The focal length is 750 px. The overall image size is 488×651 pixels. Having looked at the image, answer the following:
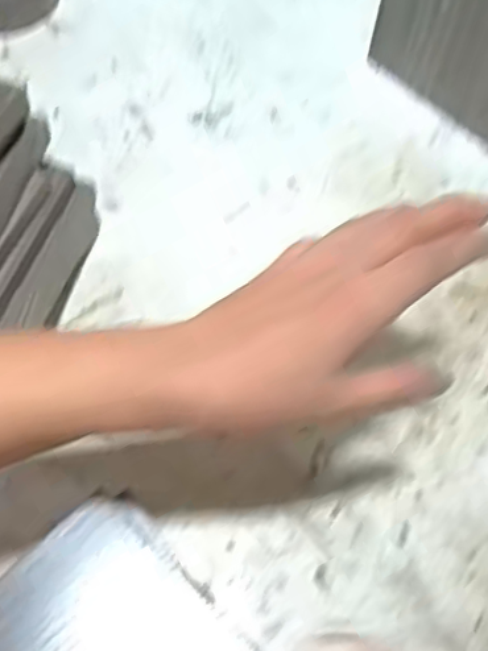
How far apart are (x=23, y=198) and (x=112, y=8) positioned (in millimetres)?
258

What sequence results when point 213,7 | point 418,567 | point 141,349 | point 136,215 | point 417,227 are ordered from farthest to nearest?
1. point 213,7
2. point 136,215
3. point 418,567
4. point 417,227
5. point 141,349

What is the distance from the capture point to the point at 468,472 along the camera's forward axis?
0.458m

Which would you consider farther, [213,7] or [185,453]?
[213,7]

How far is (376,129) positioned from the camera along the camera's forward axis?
578 millimetres

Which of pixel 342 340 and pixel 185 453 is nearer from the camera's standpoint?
pixel 342 340

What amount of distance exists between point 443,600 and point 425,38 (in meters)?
0.379

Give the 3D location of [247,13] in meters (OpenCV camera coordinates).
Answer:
(0.001, -0.243, 0.632)

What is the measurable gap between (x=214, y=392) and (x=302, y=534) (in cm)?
16.8

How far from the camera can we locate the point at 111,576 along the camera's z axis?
14.12 inches

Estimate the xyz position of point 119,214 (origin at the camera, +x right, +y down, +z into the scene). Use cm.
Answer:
(-8.8, -7.6, 53.6)

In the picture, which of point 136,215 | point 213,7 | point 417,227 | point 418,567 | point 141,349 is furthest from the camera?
point 213,7

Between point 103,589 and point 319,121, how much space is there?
0.381m

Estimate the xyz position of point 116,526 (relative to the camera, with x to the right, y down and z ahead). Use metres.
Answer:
(-0.064, 0.102, 0.365)

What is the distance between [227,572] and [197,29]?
0.425 m

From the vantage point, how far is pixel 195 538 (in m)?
0.426

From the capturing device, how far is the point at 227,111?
1.910 ft

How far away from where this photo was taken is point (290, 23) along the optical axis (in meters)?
0.629

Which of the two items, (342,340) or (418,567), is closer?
(342,340)

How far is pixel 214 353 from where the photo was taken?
306mm

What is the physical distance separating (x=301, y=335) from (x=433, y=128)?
1.089ft

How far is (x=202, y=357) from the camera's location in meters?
0.304

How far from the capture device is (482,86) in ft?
1.774
